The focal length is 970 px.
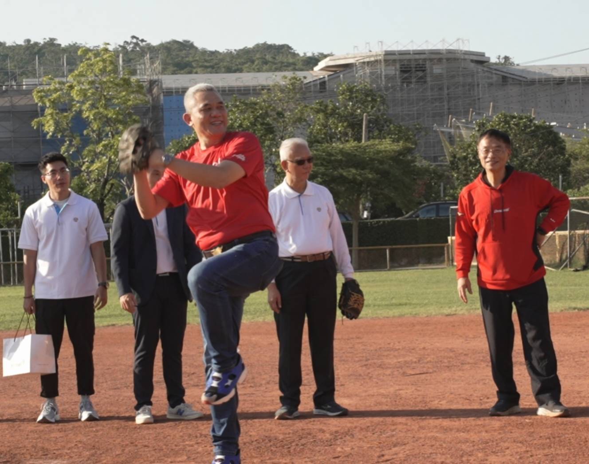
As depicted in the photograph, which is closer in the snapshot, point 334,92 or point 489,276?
point 489,276

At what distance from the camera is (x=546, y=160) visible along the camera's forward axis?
50.9m

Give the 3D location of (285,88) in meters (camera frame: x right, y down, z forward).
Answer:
(-0.50, -7.99, 54.03)

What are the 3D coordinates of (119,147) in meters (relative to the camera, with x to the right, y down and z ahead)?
(-0.86, -0.42, 4.79)

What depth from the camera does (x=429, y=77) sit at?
7638 centimetres

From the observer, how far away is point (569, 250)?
3044cm

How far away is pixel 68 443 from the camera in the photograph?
22.0ft

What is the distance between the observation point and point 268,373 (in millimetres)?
10094

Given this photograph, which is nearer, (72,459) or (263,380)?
(72,459)

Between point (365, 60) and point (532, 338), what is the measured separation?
2880 inches

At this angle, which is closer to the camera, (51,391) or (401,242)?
(51,391)

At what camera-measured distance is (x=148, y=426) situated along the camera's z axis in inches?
288

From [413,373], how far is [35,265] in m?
3.87

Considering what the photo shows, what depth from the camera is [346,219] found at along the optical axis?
153 ft

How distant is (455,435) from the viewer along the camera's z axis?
6.43m

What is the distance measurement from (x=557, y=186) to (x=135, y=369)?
159 feet

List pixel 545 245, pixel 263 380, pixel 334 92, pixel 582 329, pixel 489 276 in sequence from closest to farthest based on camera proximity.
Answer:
pixel 489 276 → pixel 263 380 → pixel 582 329 → pixel 545 245 → pixel 334 92

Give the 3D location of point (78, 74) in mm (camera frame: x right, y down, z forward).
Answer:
(-10298, -7525, 46438)

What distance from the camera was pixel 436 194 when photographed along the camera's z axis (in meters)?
52.7

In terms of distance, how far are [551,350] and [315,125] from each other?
44589 mm

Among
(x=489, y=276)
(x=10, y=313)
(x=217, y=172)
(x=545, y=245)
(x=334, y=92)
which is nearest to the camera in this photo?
(x=217, y=172)

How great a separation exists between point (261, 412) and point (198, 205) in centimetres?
306

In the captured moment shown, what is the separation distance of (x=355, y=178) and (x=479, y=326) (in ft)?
96.6
